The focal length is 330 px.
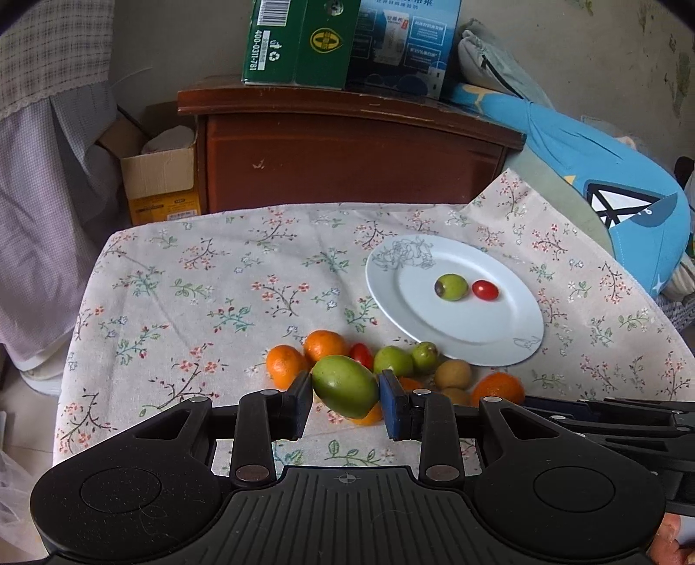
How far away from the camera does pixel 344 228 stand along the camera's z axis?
0.392 meters

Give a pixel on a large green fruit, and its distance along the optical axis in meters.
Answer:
(345,385), 0.139 meters

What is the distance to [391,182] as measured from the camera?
43.3 centimetres

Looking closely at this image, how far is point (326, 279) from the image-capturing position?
32.1 cm

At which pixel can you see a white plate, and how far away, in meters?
(477, 334), 0.296 meters

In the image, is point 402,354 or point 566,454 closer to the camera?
point 566,454

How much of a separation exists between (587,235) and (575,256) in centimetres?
3.5

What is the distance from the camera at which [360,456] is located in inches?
7.75

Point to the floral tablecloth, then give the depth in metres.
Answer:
(195, 295), 0.281 metres

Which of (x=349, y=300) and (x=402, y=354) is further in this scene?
(x=349, y=300)

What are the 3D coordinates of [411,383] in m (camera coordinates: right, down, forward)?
(0.044, 0.058, 0.220)

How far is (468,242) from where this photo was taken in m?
0.444

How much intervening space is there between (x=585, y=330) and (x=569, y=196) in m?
0.188

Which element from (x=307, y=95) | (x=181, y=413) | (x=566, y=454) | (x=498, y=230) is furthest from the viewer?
(x=498, y=230)

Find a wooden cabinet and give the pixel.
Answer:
(347, 152)

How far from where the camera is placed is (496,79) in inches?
17.17

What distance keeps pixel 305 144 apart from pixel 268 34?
0.145m

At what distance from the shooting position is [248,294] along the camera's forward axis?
0.969ft

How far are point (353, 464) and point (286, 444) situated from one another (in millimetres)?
45

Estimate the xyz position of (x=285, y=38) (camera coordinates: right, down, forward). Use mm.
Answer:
(-66, -274, 254)

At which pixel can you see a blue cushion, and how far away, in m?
(609,187), 0.300 m

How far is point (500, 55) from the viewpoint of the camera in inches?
16.33

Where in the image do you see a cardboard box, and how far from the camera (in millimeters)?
(159, 182), 425 millimeters
